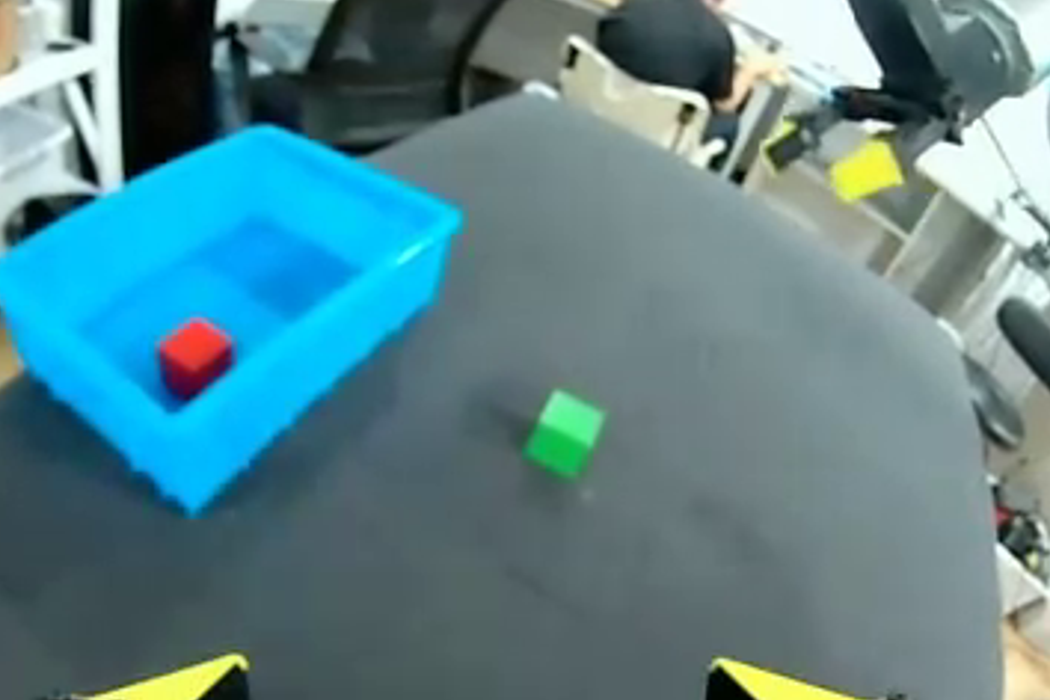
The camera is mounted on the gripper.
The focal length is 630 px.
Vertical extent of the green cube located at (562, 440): 29 millimetres
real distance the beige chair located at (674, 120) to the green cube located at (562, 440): 1569 millimetres
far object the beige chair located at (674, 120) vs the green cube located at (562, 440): The beige chair
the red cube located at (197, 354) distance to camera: 293 millimetres
